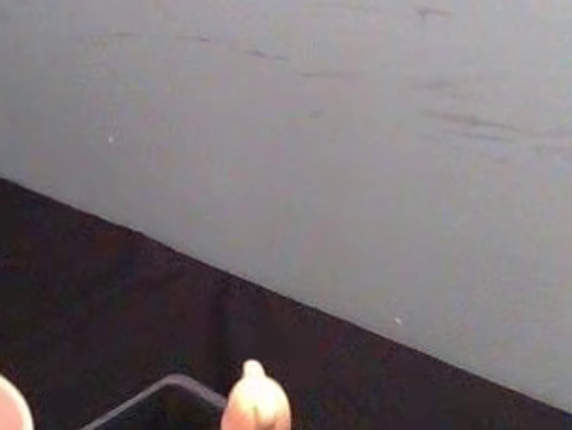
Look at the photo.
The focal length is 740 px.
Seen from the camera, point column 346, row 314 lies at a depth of 54.8 cm.
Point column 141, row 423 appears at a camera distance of 23.4 cm.
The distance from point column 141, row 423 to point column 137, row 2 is 42.1 cm.
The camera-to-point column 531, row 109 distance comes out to 43.5 cm.
